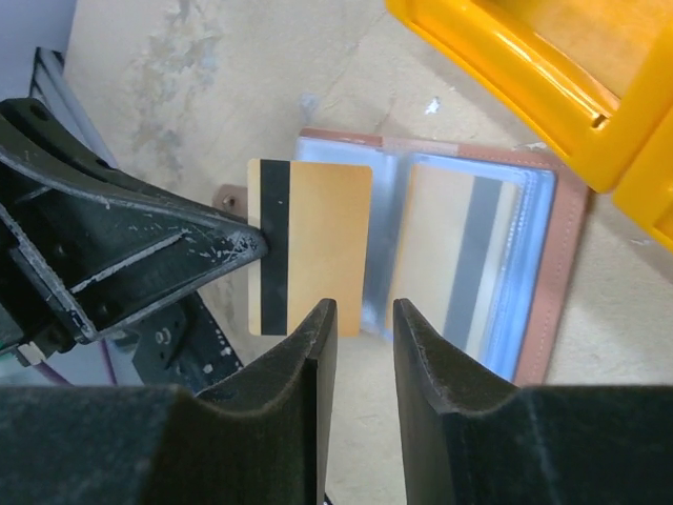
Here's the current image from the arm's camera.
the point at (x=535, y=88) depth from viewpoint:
144 millimetres
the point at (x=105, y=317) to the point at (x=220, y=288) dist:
147 millimetres
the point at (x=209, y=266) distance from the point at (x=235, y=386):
135 millimetres
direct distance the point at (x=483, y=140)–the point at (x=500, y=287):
66 millimetres
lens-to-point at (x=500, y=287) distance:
189 millimetres
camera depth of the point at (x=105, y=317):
200 millimetres
